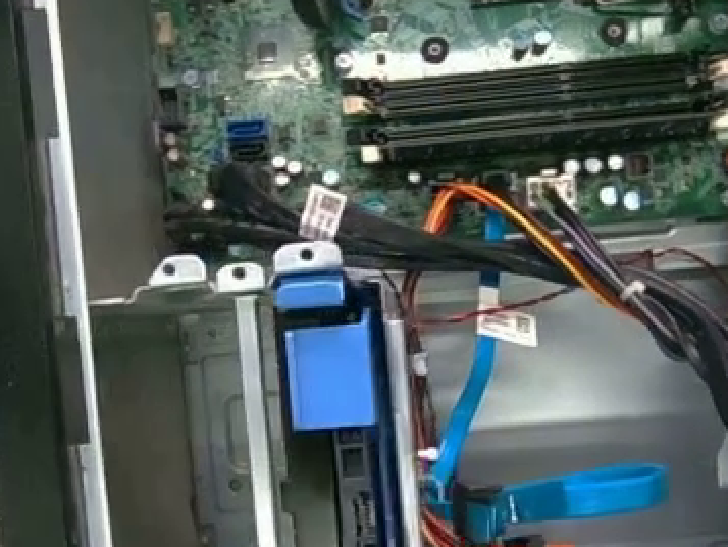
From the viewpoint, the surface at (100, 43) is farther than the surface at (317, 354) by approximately 3.3 inches.
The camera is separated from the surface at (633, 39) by 13.7 inches.
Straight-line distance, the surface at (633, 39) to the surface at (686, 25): 0.9 inches.
